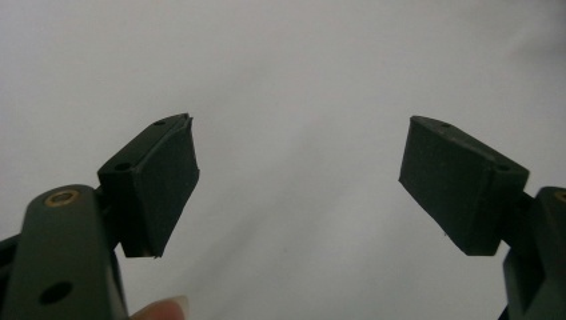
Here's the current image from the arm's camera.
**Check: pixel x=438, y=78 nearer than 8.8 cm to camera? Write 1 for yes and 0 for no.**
0

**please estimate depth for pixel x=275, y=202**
16.4 cm

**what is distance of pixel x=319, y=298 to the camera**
14.6 cm

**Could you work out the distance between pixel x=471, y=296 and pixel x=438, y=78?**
15.0 cm

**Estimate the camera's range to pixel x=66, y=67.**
18.7 cm

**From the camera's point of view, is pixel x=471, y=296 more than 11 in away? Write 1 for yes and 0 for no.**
0

